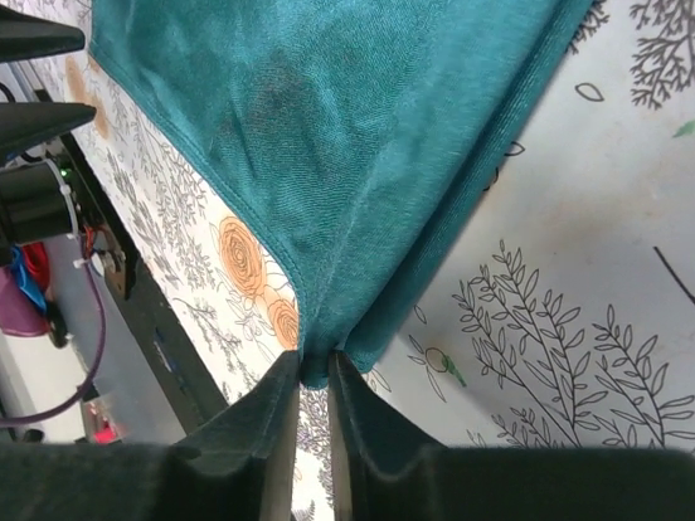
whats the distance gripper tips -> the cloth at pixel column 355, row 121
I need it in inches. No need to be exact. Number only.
3
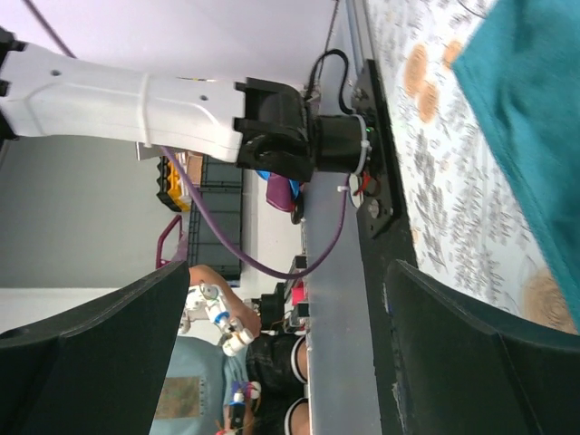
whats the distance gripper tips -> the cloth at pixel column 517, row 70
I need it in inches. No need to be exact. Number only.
6
